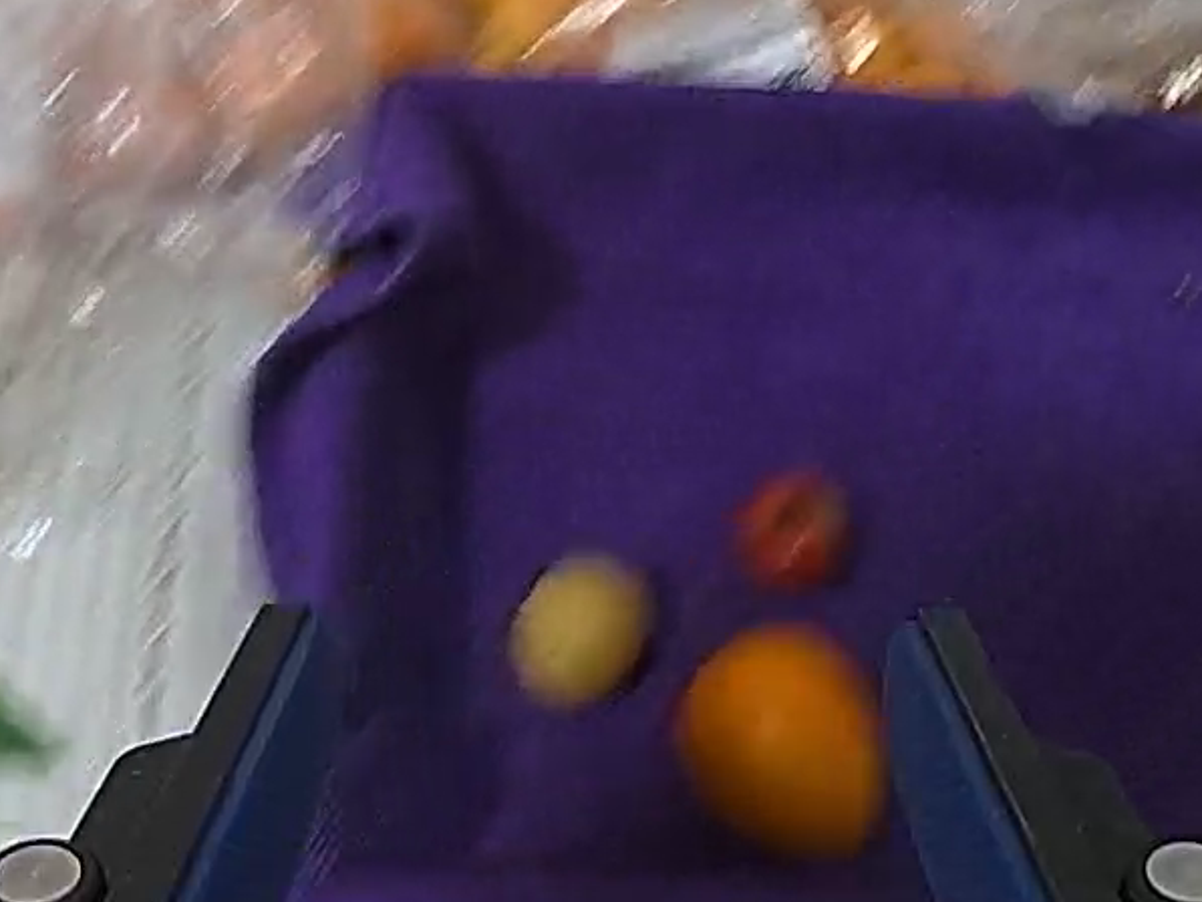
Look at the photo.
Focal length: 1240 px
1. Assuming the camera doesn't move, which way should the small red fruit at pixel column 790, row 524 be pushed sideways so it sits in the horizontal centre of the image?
left
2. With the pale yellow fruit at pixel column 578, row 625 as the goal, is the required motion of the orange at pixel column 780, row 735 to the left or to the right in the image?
left
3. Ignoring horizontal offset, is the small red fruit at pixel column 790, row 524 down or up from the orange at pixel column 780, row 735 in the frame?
up
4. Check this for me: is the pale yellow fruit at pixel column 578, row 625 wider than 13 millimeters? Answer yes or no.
Yes.
